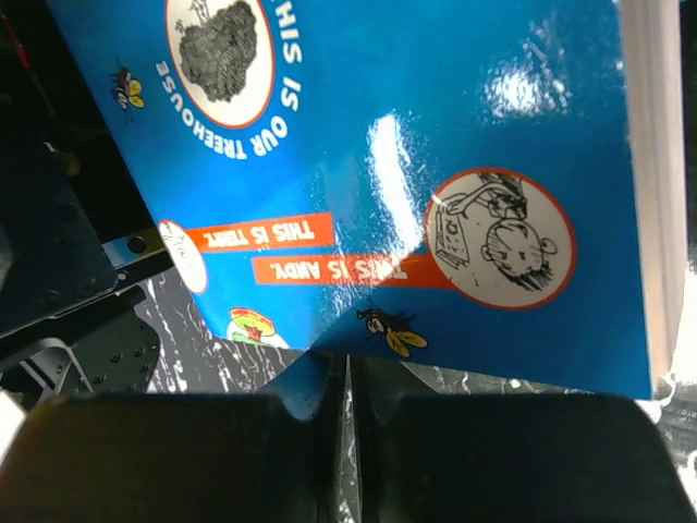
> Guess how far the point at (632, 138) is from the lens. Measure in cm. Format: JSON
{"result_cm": 5.2}
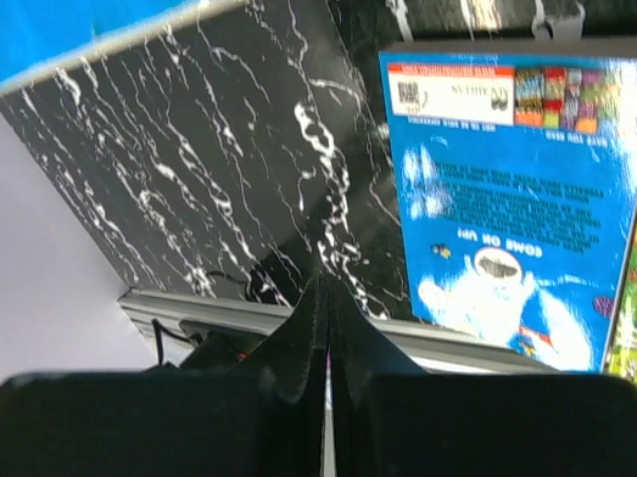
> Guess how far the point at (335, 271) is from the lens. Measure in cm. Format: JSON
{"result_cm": 42.3}
